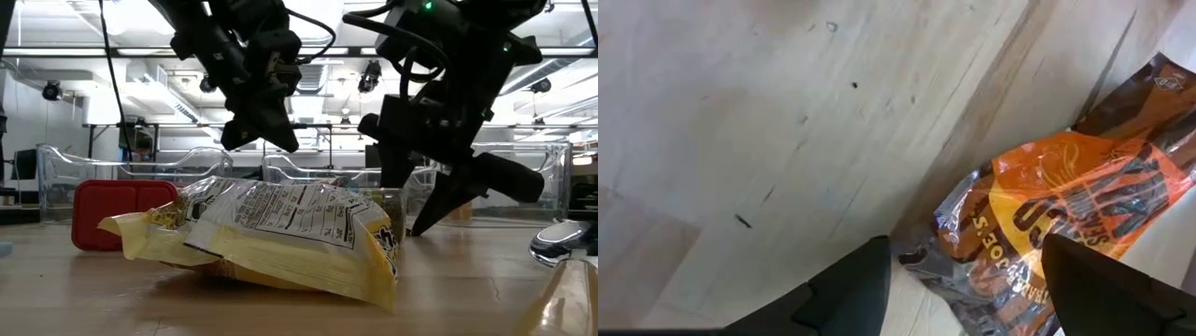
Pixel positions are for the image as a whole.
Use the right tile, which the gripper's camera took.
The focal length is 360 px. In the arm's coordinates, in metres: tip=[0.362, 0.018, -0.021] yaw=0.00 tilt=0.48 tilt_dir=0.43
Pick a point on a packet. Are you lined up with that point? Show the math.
Packet: pixel (1084, 234)
Where the gripper would land: (974, 255)
Error right in the picture ≈ 0.030 m
Error up in the picture ≈ 0.007 m
Picture right, in the arm's axes = (cos(yaw), sin(yaw)) = (cos(0.00), sin(0.00)) = (1.000, 0.000)
Picture up, in the arm's axes = (-sin(yaw), cos(yaw)) = (0.000, 1.000)
Move = error right × picture right + error up × picture up = 0.030 × (1.000, 0.000) + 0.007 × (0.000, 1.000) = (0.030, 0.007) m
Target = tip + move = (0.362, 0.018) + (0.030, 0.007) = (0.392, 0.025) m
Length of the move = √(0.030² + 0.007²) = 0.031 m
Lined up (within 0.02 m)? 0.031 ≥ 0.02, so no
